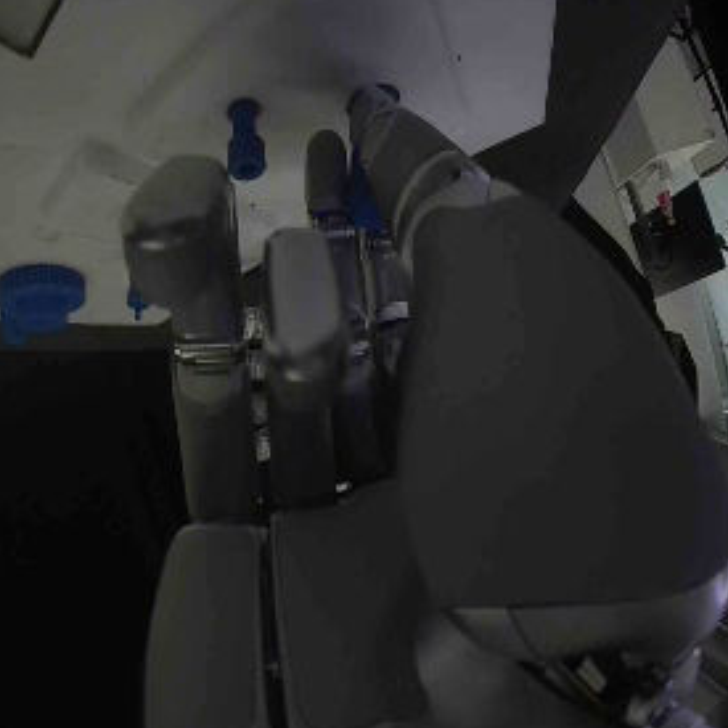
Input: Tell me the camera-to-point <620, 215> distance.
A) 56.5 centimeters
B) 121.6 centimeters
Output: B
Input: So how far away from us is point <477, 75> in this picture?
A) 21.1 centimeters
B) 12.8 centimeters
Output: B
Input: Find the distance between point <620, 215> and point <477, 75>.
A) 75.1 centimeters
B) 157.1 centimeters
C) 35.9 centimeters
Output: B
